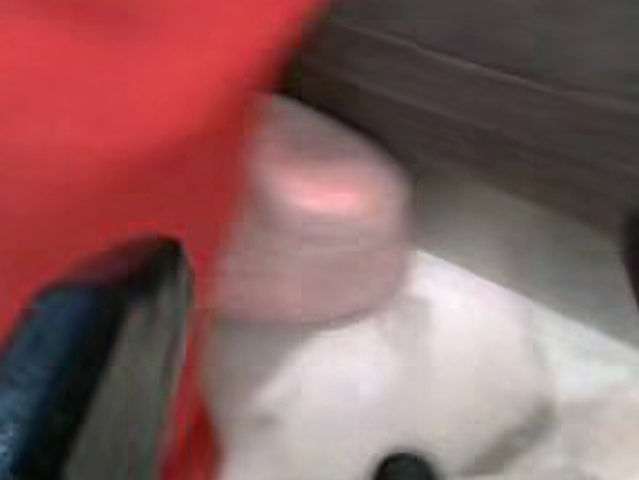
I want the depth gap: how far behind pixel (67,304) is pixel (316,374)? Report lengths in cm.
Answer: Around 57.4 centimeters
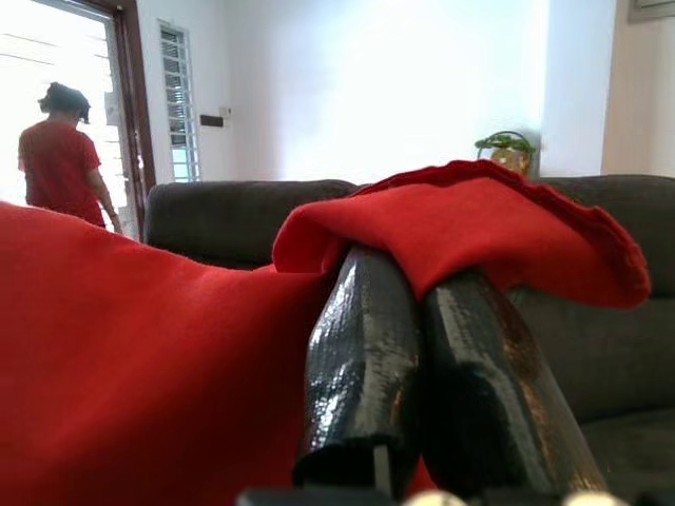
I want the depth gap: how far behind the pillow at pixel (464,227) is pixel (631,367)? Report lengths in cm.
Answer: Around 73.7 centimeters
